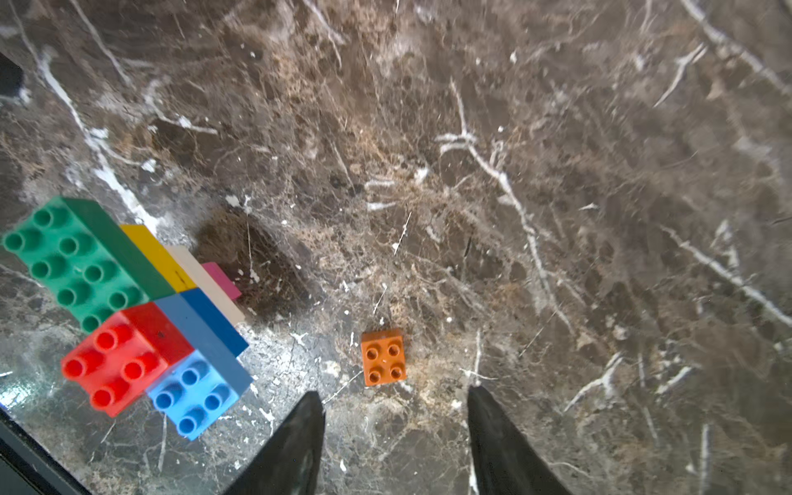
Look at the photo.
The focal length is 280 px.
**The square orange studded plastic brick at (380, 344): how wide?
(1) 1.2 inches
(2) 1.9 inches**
1

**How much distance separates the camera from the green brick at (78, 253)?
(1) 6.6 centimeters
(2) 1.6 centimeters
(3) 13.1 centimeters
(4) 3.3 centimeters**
3

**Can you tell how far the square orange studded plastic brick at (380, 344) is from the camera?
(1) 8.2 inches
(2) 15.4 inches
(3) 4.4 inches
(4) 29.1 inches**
1

